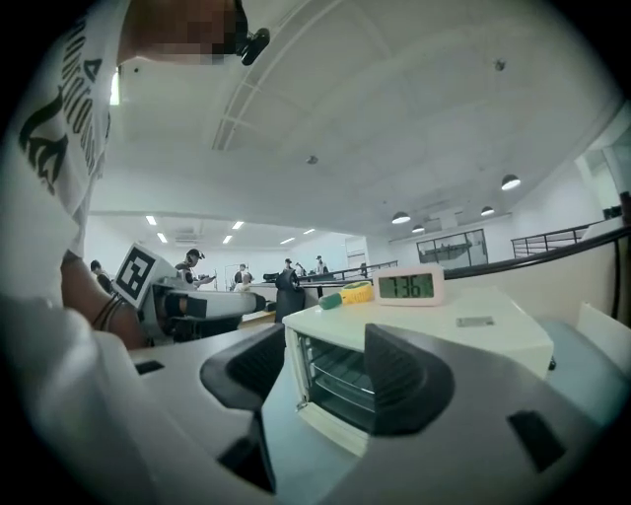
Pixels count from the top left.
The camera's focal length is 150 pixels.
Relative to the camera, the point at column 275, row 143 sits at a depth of 249.4 centimeters.
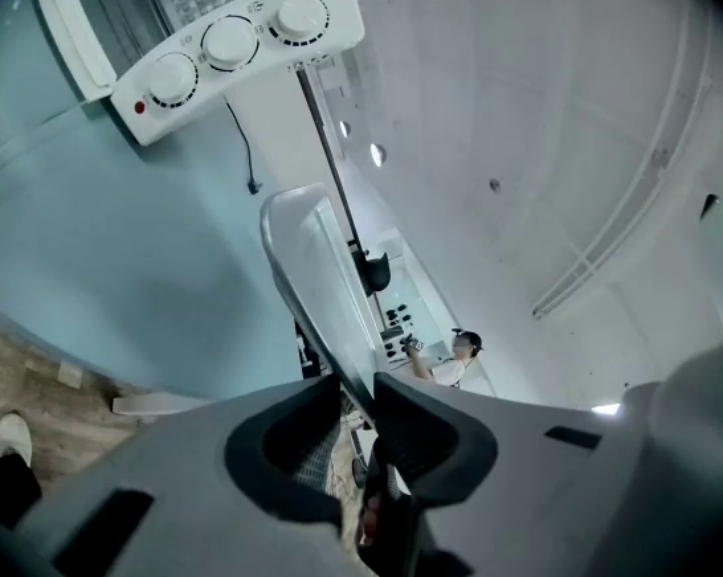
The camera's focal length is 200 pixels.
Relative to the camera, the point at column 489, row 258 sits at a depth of 327.1 centimeters.
